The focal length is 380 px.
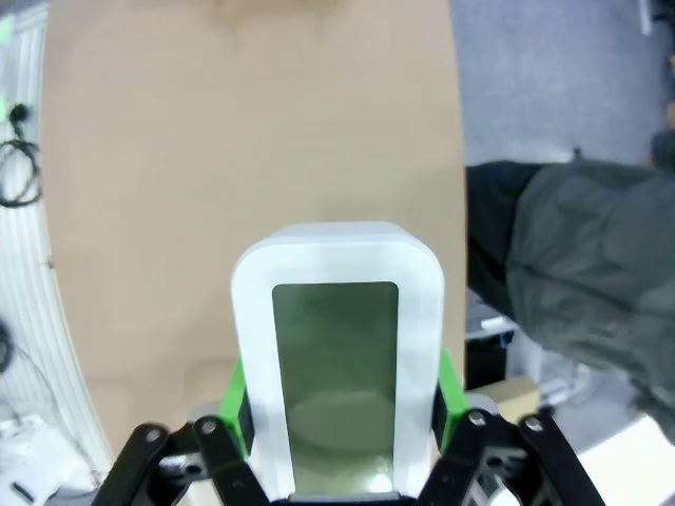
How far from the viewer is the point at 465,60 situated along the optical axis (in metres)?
1.360

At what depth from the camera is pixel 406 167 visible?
19.27 inches

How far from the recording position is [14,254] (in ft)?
1.822

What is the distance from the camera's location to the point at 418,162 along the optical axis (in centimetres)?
49.0

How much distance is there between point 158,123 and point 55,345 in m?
0.504

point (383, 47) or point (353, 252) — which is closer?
point (353, 252)

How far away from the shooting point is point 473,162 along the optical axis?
4.794 feet

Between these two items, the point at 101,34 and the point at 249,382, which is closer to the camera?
the point at 249,382

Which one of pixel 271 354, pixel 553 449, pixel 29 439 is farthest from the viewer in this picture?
pixel 29 439

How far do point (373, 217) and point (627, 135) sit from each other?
192.5cm

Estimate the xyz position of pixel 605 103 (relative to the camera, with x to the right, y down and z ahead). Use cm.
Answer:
(136.0, -80.1, 150.1)

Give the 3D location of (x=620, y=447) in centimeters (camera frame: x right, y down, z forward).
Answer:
(71.1, 47.1, 69.5)

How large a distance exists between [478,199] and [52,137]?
0.748 metres

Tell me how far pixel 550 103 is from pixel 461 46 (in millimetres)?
497

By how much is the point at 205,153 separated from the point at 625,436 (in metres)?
1.081

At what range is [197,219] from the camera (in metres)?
0.469

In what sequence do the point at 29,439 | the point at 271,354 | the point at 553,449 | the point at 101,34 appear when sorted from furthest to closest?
1. the point at 29,439
2. the point at 101,34
3. the point at 271,354
4. the point at 553,449

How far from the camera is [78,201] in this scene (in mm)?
439

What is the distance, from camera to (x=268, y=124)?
1.498 feet

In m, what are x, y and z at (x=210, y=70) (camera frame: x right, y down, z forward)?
(-0.165, -0.244, 0.431)

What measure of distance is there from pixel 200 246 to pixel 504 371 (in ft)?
4.874

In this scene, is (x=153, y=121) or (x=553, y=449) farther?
(x=153, y=121)

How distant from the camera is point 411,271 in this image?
10.4cm
